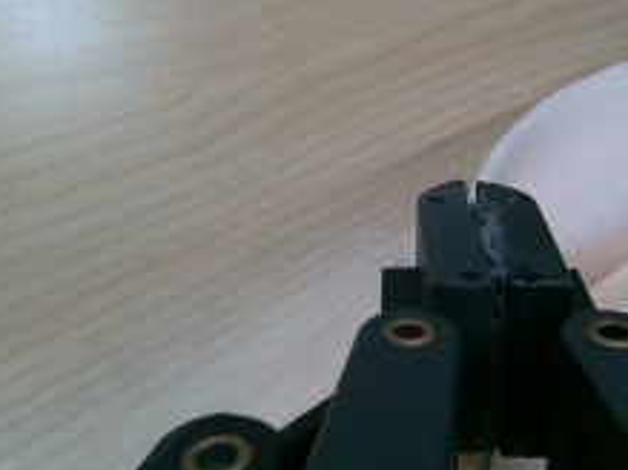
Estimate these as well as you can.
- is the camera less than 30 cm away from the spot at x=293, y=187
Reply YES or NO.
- YES
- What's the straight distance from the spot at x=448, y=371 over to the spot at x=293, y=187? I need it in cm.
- Around 12.5 cm, point to point.
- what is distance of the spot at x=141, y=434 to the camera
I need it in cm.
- It's 14.0 cm away.
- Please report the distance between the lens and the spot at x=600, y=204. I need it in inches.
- It's roughly 4.9 in from the lens.
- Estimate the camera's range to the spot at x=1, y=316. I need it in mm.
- I'd estimate 151 mm.
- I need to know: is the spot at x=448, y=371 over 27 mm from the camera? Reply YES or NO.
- YES
